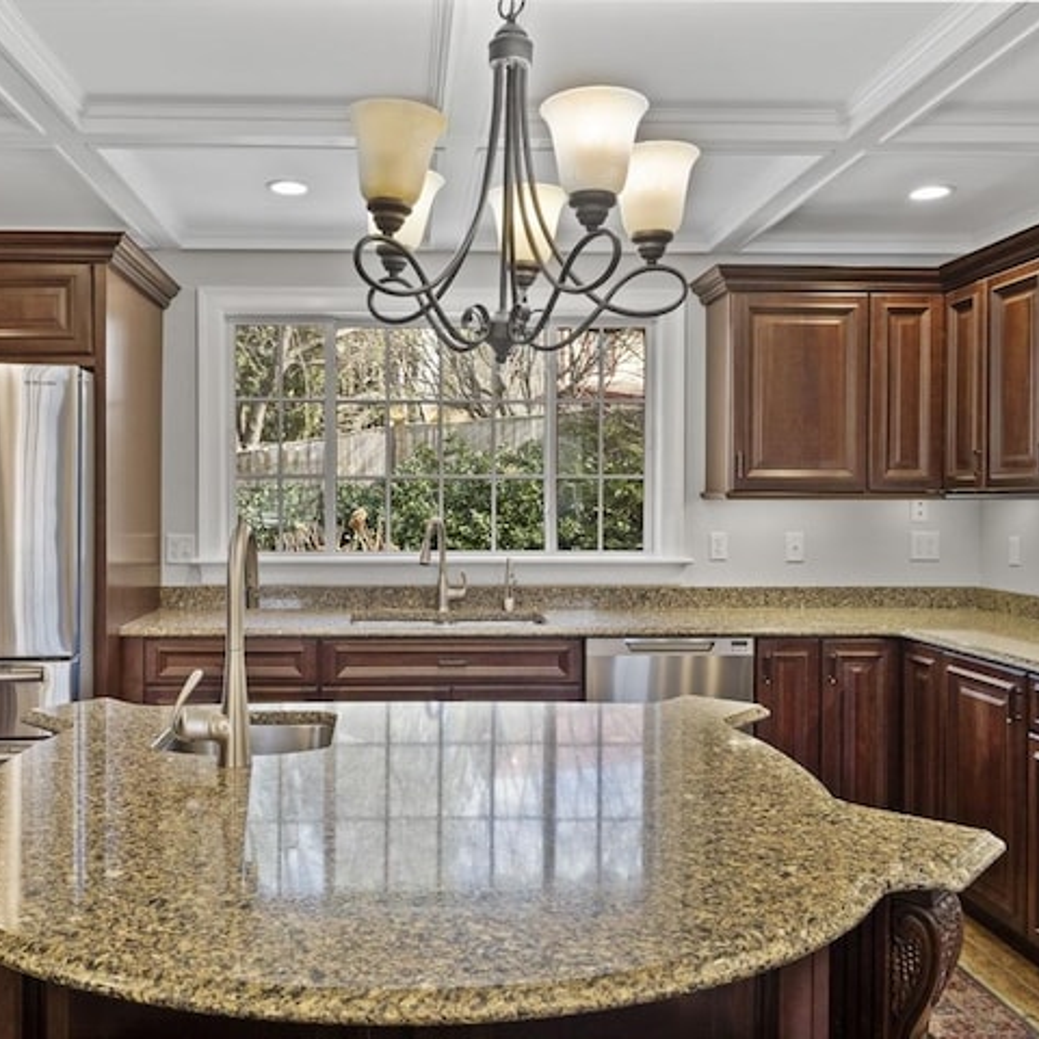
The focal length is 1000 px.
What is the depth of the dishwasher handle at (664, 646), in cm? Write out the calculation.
Endpoints: (625, 645), (715, 645)
Actual span ≈ 32.3 cm
Apparent span = 715 - 625 = 90 px
Distance = focal length × actual span / apparent span = 1000 × 32.3 / 90 = 358.9 cm
